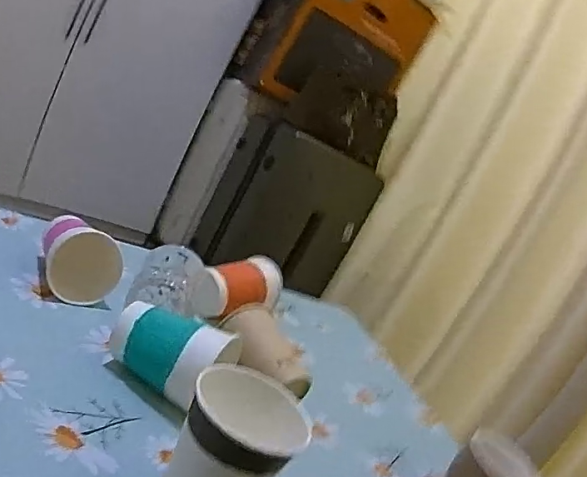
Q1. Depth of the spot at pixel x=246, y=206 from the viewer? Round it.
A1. Approx. 5ft

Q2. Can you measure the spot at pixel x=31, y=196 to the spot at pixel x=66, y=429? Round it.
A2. Approx. 5ft

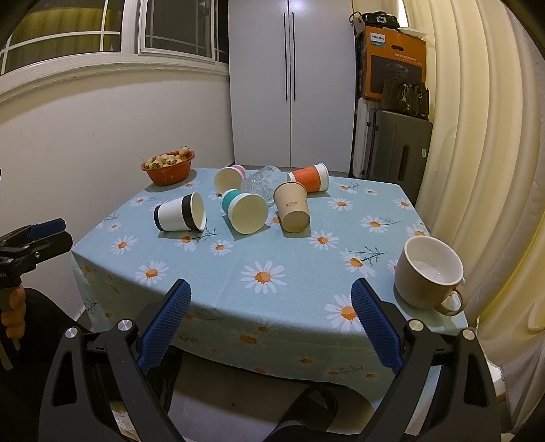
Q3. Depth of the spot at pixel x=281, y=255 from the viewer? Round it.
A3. Approx. 1ft

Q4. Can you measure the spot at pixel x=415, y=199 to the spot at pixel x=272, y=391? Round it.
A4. Approx. 4ft

